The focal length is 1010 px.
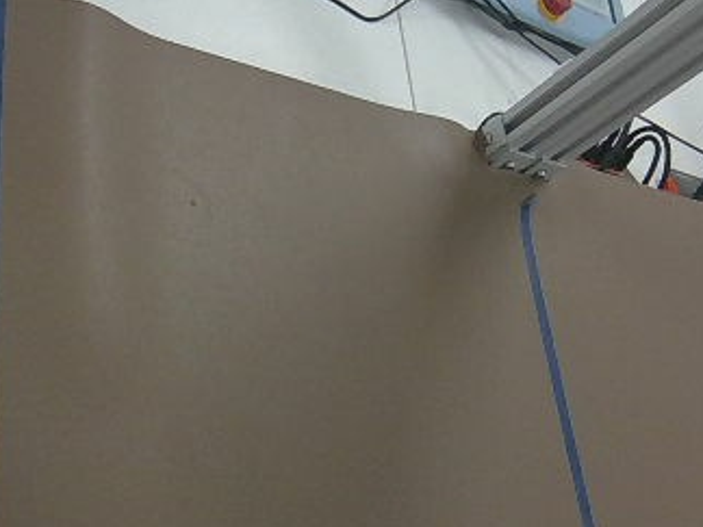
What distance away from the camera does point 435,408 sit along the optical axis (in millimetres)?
630

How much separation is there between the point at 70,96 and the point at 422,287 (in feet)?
0.836

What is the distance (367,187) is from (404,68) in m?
0.287

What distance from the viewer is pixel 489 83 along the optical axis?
3.276 ft

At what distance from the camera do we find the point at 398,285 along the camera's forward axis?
65.9 cm

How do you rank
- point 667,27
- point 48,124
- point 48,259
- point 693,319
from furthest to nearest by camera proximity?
point 693,319, point 667,27, point 48,124, point 48,259

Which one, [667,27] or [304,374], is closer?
[304,374]

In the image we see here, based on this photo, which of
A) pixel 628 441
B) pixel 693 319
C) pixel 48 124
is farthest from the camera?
pixel 693 319

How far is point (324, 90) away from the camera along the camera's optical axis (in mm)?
697

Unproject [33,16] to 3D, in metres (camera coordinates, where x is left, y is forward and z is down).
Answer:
(0.184, 0.579, -0.144)

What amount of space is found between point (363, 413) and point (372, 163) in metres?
0.185

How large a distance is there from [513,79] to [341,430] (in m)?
0.552

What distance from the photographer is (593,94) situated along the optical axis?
0.699 m

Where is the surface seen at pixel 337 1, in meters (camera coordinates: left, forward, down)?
(0.013, 0.921, -0.238)

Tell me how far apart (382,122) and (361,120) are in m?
0.019

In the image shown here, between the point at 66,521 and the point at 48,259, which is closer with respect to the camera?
the point at 66,521

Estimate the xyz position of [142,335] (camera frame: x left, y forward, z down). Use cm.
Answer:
(11.2, 53.2, 3.8)

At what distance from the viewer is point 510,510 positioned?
0.630 metres

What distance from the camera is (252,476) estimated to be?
534 millimetres

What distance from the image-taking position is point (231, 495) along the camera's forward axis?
0.521 m

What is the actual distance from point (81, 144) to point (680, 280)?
51.8 centimetres

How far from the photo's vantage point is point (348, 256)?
64.2cm

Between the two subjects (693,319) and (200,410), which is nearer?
(200,410)
